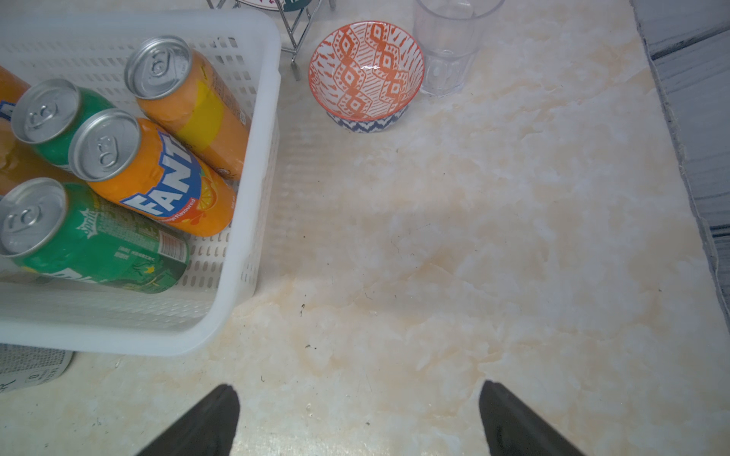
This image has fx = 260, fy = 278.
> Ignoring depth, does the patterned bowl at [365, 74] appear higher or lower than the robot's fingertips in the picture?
higher
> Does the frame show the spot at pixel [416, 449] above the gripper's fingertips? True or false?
false
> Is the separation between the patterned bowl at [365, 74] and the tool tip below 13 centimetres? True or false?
false
